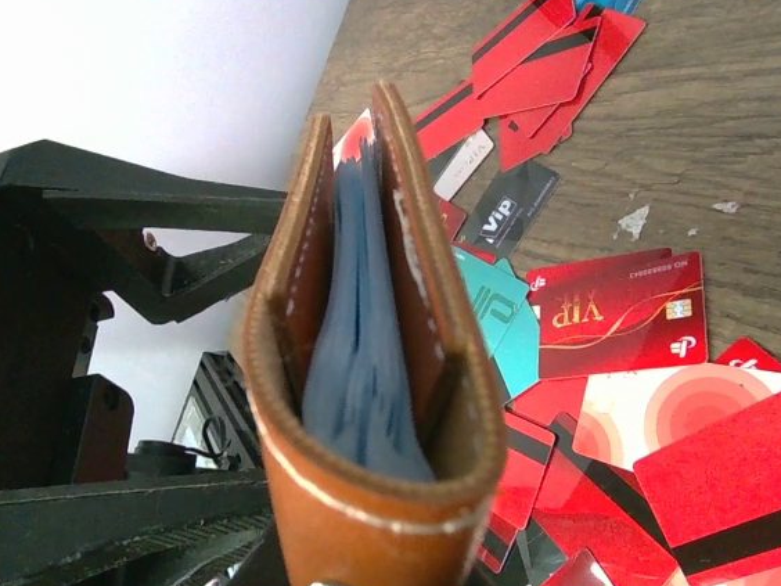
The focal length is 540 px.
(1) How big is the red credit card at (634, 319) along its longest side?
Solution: roughly 8.3 cm
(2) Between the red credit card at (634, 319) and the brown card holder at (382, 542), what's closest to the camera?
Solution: the brown card holder
